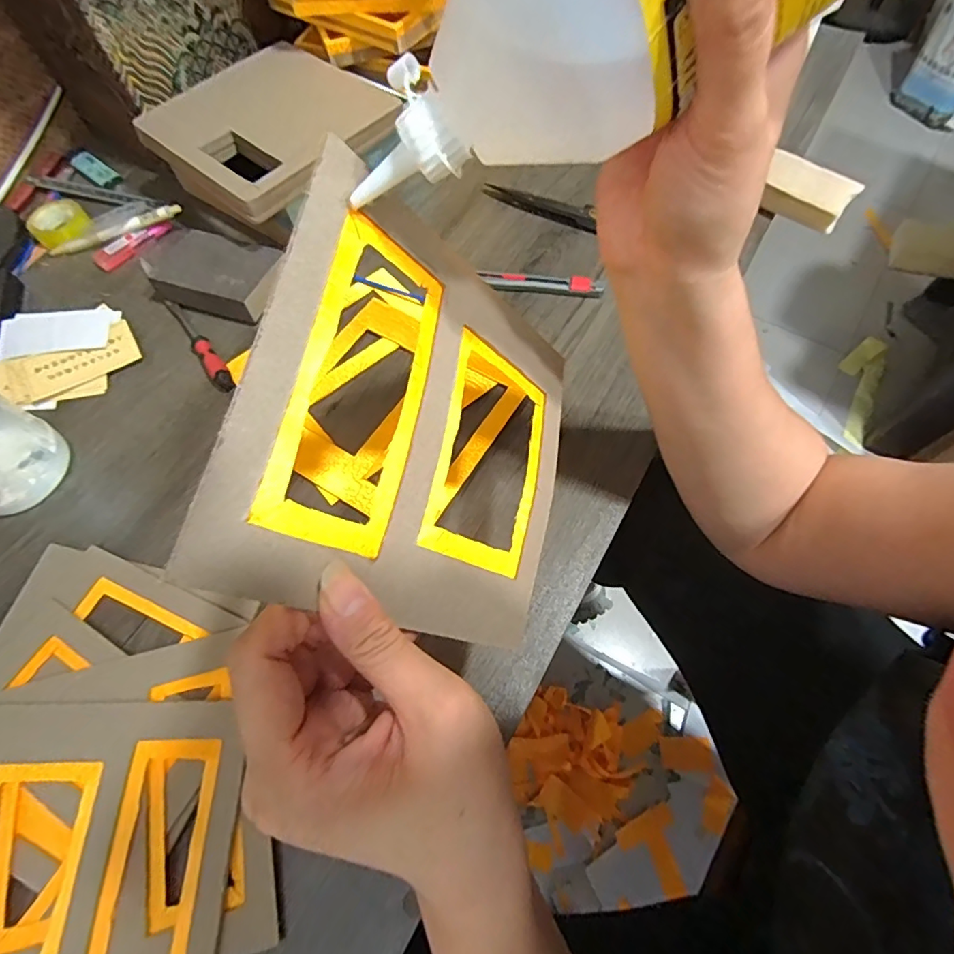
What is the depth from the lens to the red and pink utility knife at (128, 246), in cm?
49.7
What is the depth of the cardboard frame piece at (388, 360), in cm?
22.2
